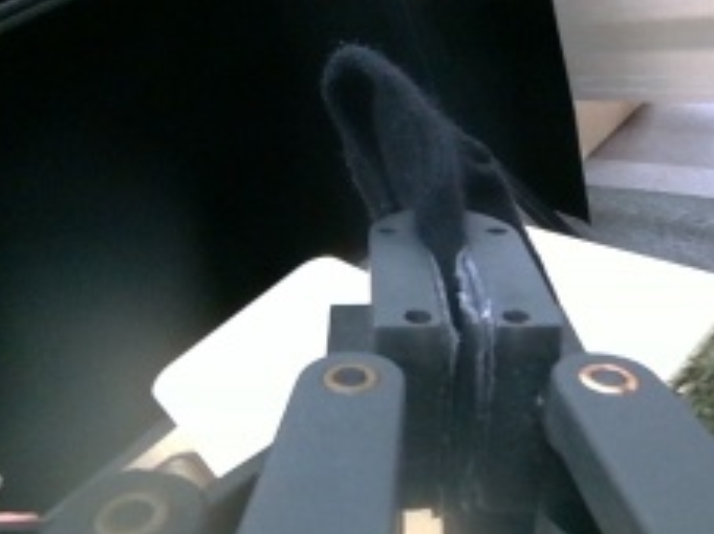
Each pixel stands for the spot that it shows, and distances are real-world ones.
Question: What's the length of the vector from pixel (99, 287) to pixel (1, 158)?
Answer: The actual distance between pixel (99, 287) and pixel (1, 158) is close to 0.30m.

Question: How far does the camera sit from pixel (278, 17)?
Answer: The distance between the lens and pixel (278, 17) is 1.45m.

Question: How far apart, point to point, are pixel (36, 58) and pixel (278, 17)?
Answer: The estimated distance from pixel (278, 17) to pixel (36, 58) is 0.50m.

Question: What's the distance to pixel (240, 422) from the camera position?
Answer: As far as I can tell, pixel (240, 422) is 0.57m from the camera.

Question: How much distance lies between pixel (599, 80) and pixel (369, 17), point to point?
Answer: In the real scene, pixel (599, 80) and pixel (369, 17) are separated by 0.61m, point to point.

